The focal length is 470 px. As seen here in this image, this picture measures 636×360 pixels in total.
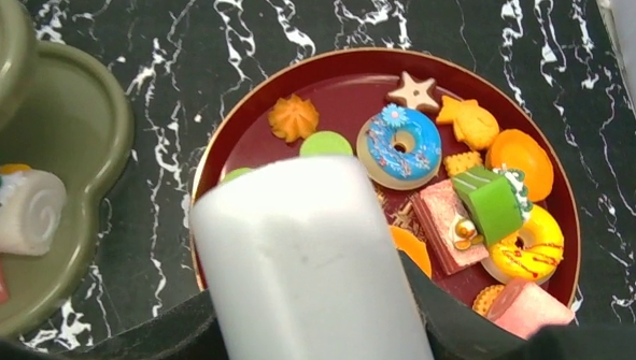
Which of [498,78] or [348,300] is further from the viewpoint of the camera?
[498,78]

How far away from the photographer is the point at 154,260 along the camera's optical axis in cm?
36.0

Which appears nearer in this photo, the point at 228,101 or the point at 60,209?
the point at 60,209

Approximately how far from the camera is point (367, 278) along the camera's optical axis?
8.8cm

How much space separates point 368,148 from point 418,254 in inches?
3.61

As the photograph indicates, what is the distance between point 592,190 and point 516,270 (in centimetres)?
12.9

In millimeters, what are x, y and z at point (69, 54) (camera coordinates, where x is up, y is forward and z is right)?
(104, 407, -205)

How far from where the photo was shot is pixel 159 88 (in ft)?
1.371

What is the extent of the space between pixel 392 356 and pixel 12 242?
33.0 cm

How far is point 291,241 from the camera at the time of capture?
0.086 metres

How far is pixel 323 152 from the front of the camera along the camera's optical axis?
38.4 centimetres

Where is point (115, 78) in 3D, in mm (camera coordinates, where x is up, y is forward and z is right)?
(83, 403, -166)

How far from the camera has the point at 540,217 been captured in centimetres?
34.7

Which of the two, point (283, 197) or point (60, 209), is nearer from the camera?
point (283, 197)

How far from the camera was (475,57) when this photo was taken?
44.6 cm

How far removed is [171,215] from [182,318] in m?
0.297

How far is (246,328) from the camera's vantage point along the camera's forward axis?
0.282ft

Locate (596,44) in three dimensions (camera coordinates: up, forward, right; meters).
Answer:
(0.138, 0.459, 0.284)

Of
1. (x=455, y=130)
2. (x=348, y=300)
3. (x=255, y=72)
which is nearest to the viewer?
(x=348, y=300)

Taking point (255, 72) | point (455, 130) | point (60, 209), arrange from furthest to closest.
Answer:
1. point (255, 72)
2. point (455, 130)
3. point (60, 209)

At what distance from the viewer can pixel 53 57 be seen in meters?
0.411

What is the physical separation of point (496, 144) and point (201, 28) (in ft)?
0.930

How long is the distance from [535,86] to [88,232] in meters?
0.407
